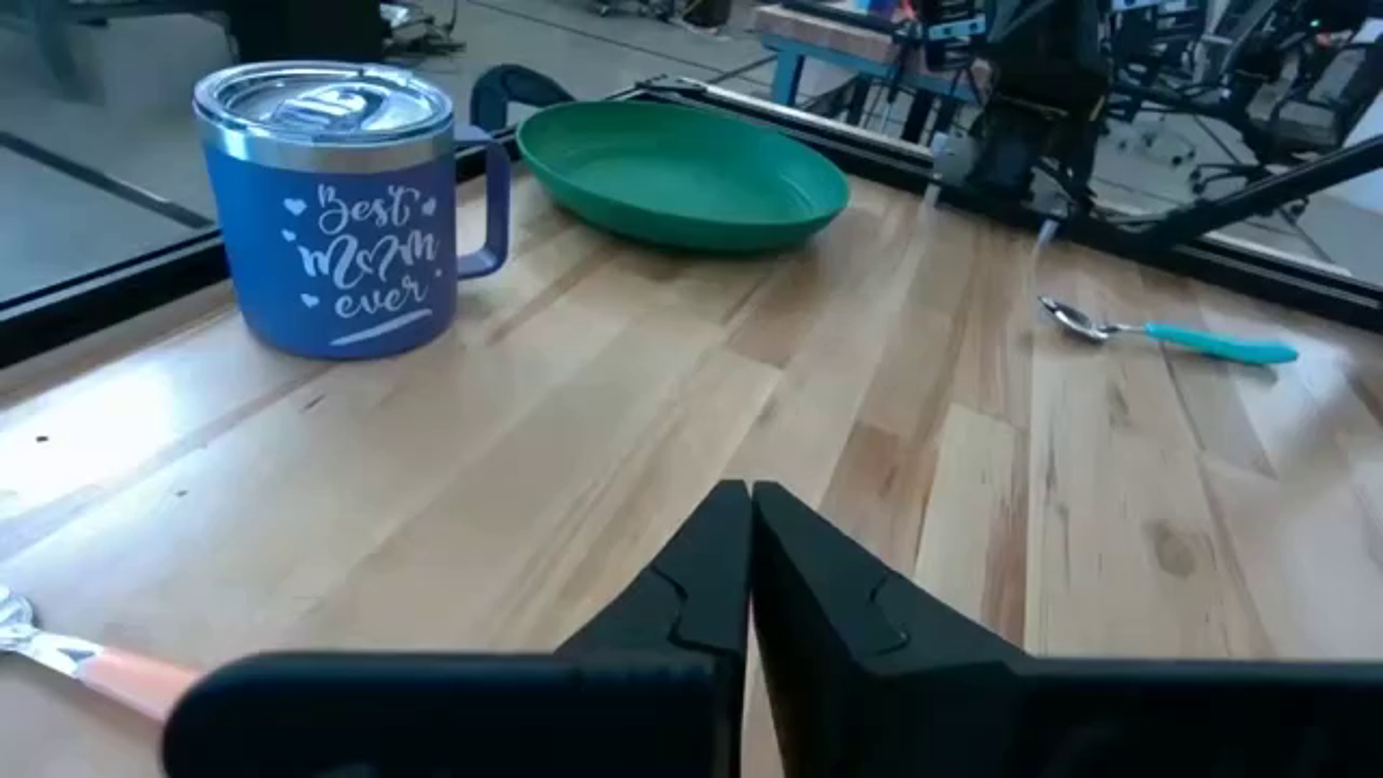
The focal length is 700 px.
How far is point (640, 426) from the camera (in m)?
0.33
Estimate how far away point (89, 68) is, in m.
2.71
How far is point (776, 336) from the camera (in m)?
0.41
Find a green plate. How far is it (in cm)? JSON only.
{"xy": [679, 176], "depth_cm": 58.8}
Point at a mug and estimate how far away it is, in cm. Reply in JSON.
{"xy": [329, 132], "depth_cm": 27.2}
